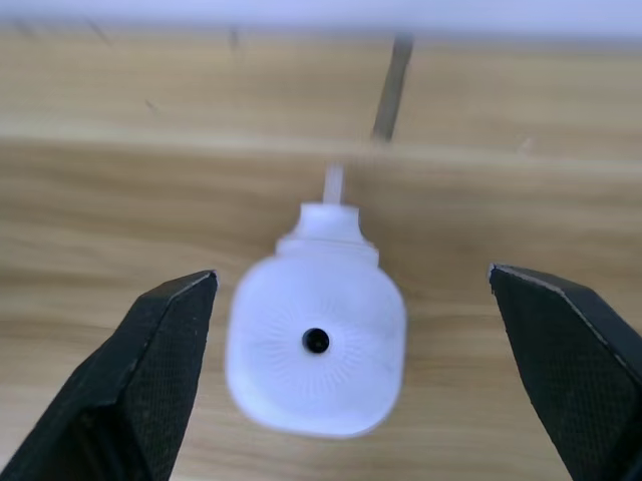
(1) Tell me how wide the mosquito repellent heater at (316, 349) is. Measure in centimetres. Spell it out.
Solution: five centimetres
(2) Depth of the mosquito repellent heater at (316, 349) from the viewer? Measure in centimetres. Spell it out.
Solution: twelve centimetres
